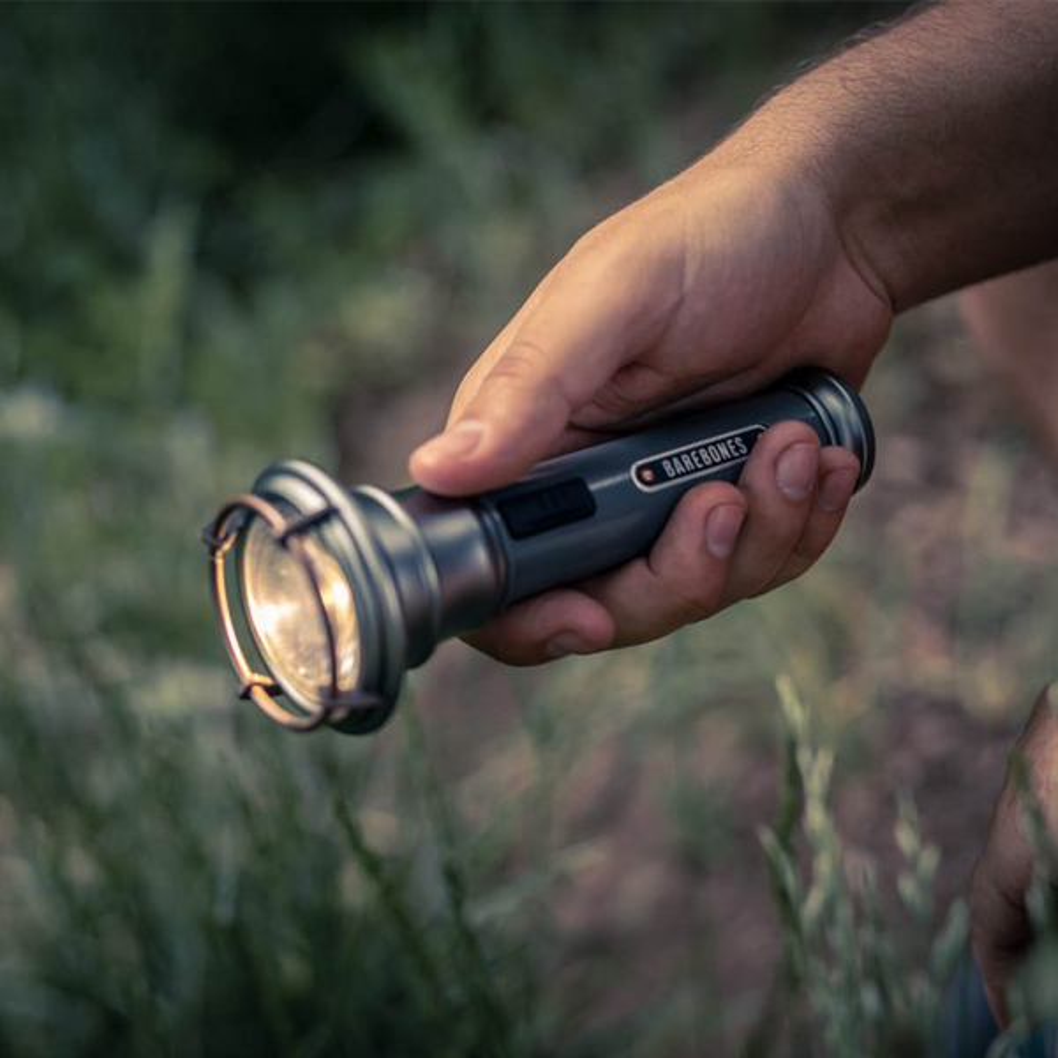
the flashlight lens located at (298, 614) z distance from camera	524 mm
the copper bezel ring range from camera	538 mm
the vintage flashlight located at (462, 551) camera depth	520 mm
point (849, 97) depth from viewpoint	635 mm
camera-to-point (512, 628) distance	571 mm
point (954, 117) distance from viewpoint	637 mm
